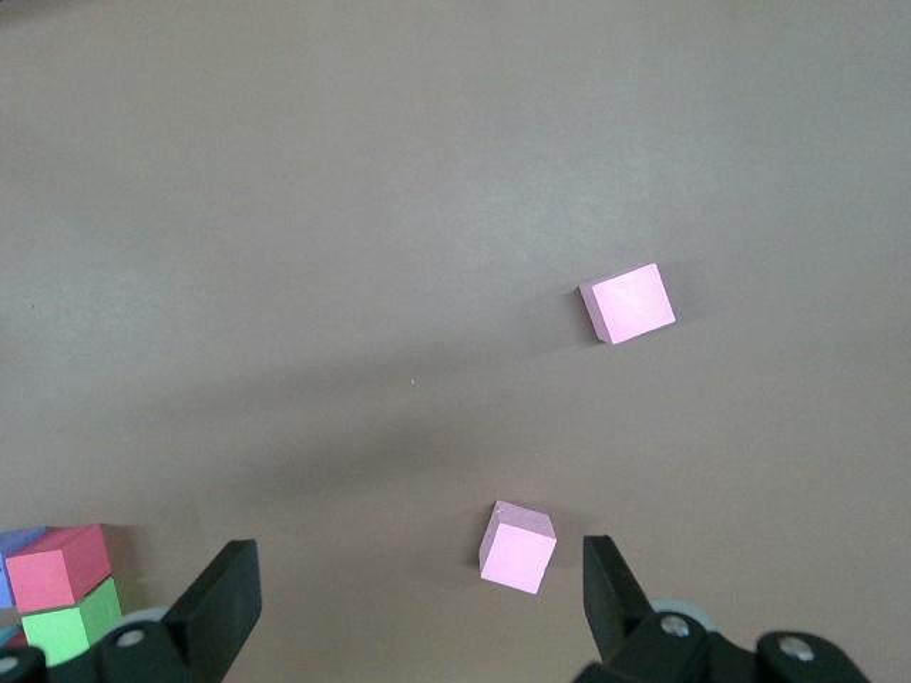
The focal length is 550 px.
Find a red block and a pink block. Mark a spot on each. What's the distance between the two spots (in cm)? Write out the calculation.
Red block: at (54, 569), depth ≈ 55.6 cm
Pink block: at (628, 305), depth ≈ 51.2 cm
Difference in the image plane ≈ 62.9 cm
Depth difference = 55.6 - 51.2 = 4.4 cm
Total distance = √(difference in the image plane² + depth difference²) = √(62.9² + 4.4²) = 63.1 cm
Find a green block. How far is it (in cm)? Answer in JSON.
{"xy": [67, 632], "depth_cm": 56.8}
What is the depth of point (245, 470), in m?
0.601
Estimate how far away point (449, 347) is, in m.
0.581
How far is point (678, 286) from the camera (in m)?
0.568
